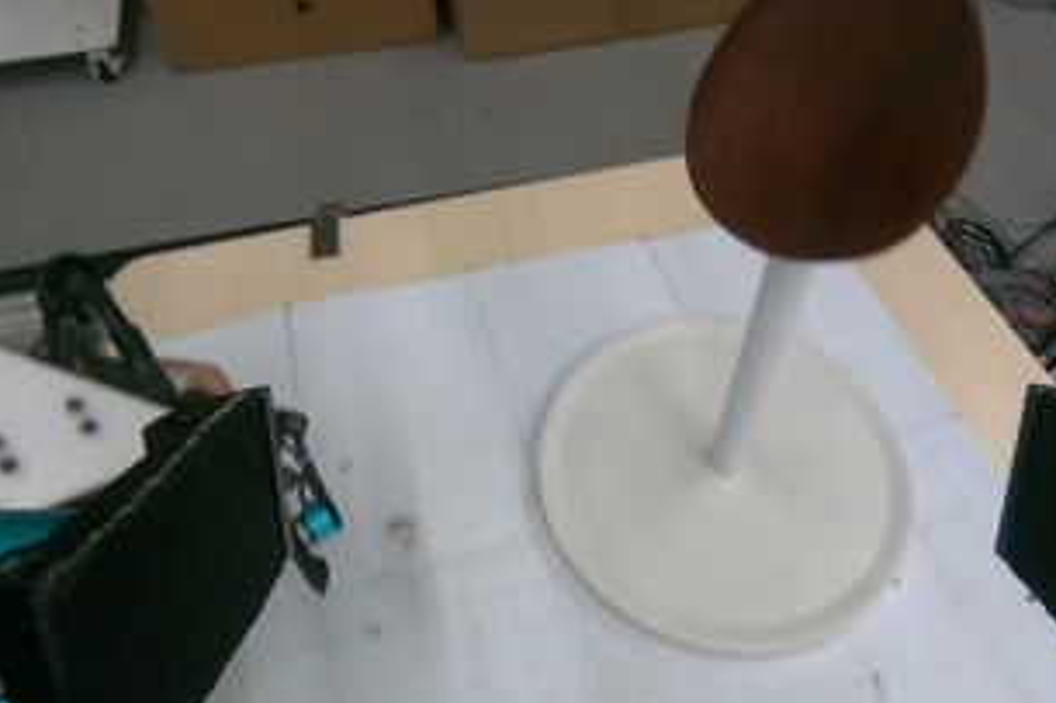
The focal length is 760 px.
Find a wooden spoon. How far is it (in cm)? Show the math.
Position in the image: (839, 98)
Endpoints: (690, 114), (981, 114)
Span in pixels = 981 - 690 = 291 px
True span: about 7.7 cm
Depth = focal length * true span / span in pixels = 760 * 7.7 / 291 = 20.1 cm
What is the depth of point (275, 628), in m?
0.372
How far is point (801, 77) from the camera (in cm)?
20.2
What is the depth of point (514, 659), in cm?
36.6
